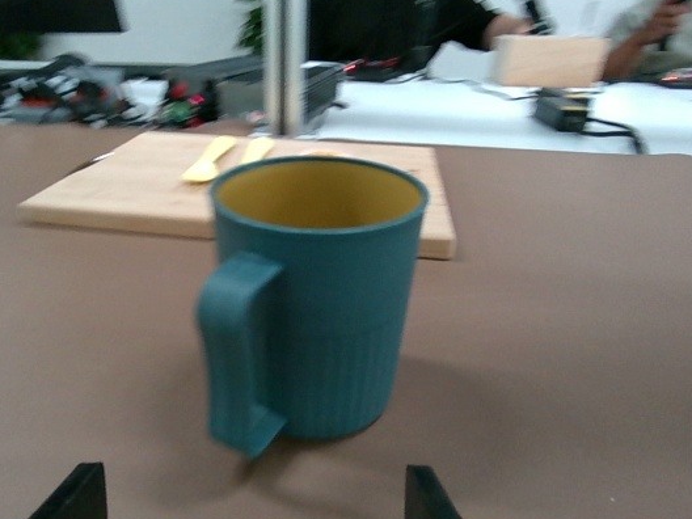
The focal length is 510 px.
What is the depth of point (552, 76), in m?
1.089
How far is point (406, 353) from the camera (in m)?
0.265
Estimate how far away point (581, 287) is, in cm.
32.4
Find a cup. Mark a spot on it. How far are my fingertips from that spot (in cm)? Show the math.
Where the fingertips would meet: pixel (255, 493), depth ≈ 16.4 cm
Cup: pixel (308, 298), depth ≈ 17.1 cm
Ahead = object depth - fingertip depth = 17.1 - 16.4 = 0.7 cm
Right of the fingertips ≈ 1.8 cm
Down from the fingertips ≈ -6.3 cm
Straight-line distance = √(ahead² + right² + down²) = √(0.7² + 1.8² + (-6.3)²) = 6.6 cm
